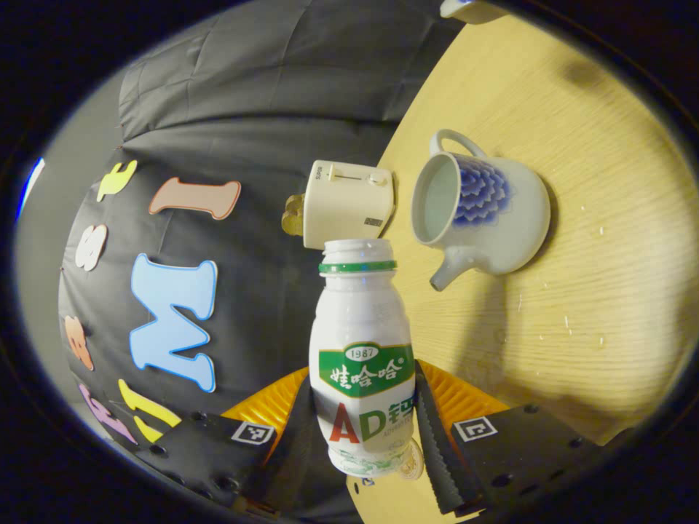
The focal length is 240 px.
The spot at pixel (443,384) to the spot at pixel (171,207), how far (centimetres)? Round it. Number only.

74

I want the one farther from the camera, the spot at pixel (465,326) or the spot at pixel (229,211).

spot at pixel (229,211)

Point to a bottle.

(362,356)

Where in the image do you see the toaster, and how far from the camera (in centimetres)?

(348,204), 36 cm

